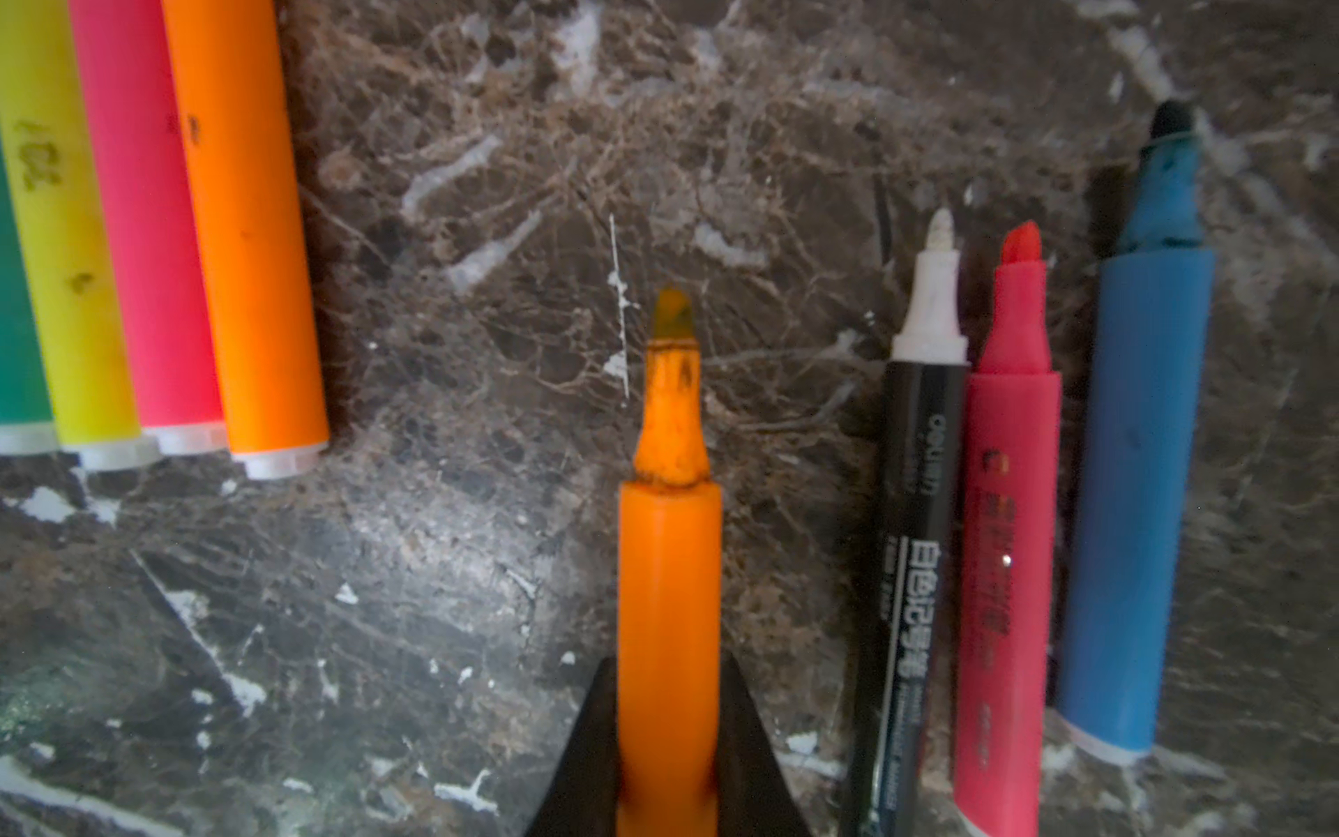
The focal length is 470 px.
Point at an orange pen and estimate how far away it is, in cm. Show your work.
Position in the image: (671, 498)
Edge pixels: (619, 562), (720, 564)
Span in the image = √((720 - 619)² + (564 - 562)²) = 101 px
Real span ≈ 1.5 cm
Distance from the camera = focal length × real span / span in the image = 470 × 1.5 / 101 = 7.0 cm
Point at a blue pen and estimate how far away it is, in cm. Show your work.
Position in the image: (1160, 271)
Edge pixels: (1103, 759), (1176, 102)
Span in the image = √((1176 - 1103)² + (759 - 102)²) = 661 px
Real span ≈ 12.2 cm
Distance from the camera = focal length × real span / span in the image = 470 × 12.2 / 661 = 8.7 cm
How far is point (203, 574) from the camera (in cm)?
10.6
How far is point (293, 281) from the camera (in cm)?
9.0
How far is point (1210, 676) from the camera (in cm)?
11.0
